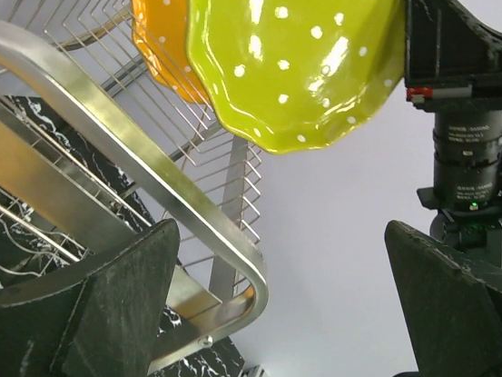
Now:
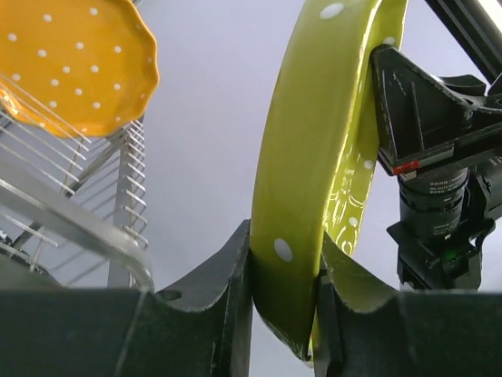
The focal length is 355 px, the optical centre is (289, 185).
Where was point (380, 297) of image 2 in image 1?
on the gripper
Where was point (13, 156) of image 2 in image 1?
[140, 103]
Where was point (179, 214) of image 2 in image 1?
[272, 188]
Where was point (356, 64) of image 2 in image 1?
moved
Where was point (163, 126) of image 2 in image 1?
hidden
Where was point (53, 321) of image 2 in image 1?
on the gripper
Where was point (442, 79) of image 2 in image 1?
moved
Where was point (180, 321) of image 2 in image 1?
on the gripper
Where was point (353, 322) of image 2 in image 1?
on the gripper
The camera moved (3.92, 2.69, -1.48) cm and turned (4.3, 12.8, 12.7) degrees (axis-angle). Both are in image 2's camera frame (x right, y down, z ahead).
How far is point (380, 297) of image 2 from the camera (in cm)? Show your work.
Match in image 1: it moves with the camera, so can't triangulate
Depth by eye ≈ 7.2 cm
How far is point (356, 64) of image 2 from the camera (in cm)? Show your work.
Match in image 1: it moved, so can't triangulate
Depth by eye ≈ 8.5 cm
